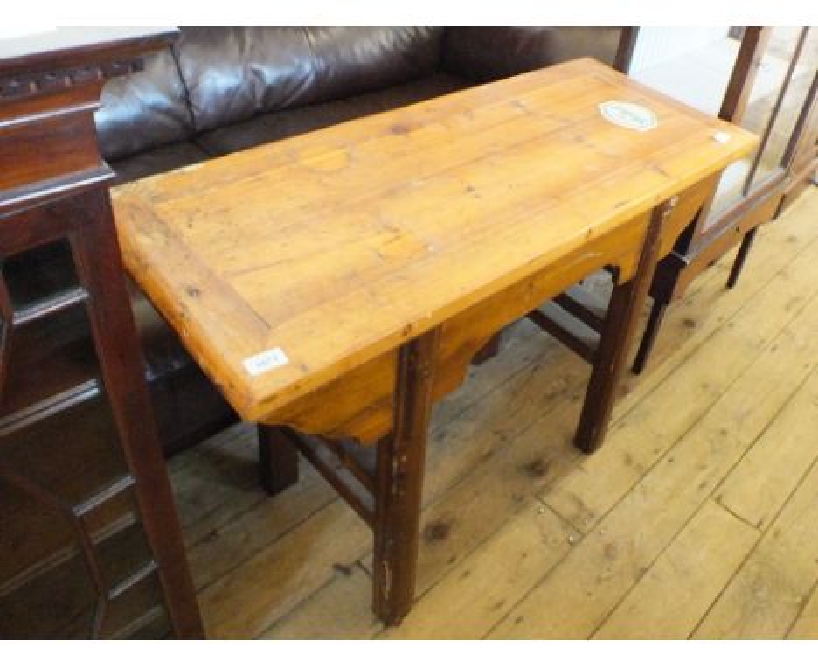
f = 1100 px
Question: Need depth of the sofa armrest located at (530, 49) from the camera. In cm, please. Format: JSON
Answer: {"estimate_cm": 296.0}

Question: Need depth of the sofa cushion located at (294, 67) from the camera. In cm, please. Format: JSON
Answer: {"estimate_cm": 288.8}

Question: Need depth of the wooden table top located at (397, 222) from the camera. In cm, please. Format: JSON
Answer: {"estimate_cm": 191.7}

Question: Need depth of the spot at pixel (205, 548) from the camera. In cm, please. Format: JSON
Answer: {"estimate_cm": 230.4}

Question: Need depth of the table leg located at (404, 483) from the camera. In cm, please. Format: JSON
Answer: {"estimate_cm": 198.9}

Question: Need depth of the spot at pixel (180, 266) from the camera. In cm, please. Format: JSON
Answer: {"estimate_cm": 182.0}

